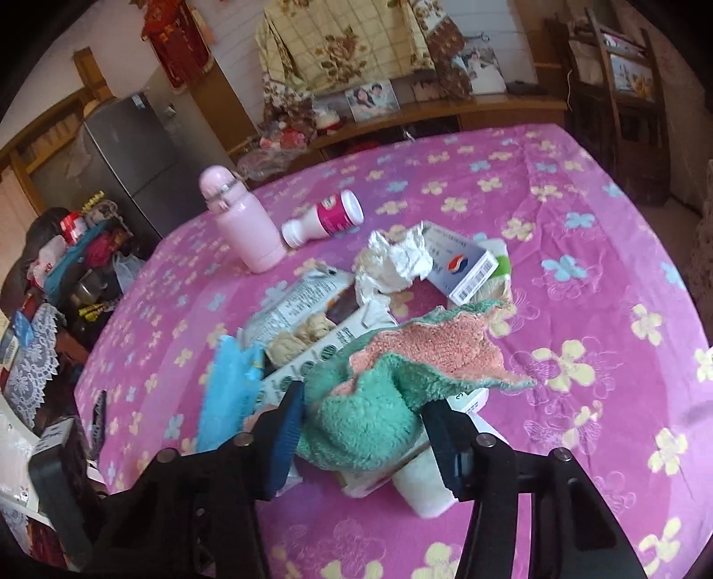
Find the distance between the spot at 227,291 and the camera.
Around 394 millimeters
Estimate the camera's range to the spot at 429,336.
Around 106 millimeters
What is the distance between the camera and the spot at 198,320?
Around 378 millimeters
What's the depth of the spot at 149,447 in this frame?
Around 244 millimeters
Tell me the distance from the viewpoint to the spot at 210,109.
Around 1302 millimeters
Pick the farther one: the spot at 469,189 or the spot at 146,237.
The spot at 146,237
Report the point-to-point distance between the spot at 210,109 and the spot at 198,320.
Around 1898 millimeters
